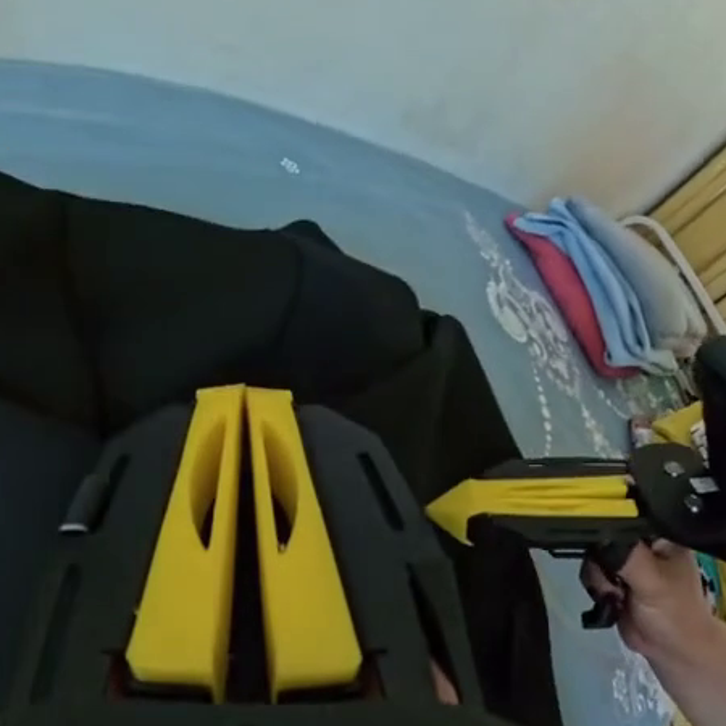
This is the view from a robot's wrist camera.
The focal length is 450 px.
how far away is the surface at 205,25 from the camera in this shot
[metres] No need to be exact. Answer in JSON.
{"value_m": 0.51}

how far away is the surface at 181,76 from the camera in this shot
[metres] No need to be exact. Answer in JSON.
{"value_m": 0.54}

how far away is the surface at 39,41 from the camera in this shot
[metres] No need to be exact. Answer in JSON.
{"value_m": 0.40}

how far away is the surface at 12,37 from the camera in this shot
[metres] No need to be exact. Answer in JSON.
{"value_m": 0.37}

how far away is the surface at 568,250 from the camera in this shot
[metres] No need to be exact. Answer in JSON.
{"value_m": 0.87}

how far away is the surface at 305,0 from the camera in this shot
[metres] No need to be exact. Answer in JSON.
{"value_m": 0.55}

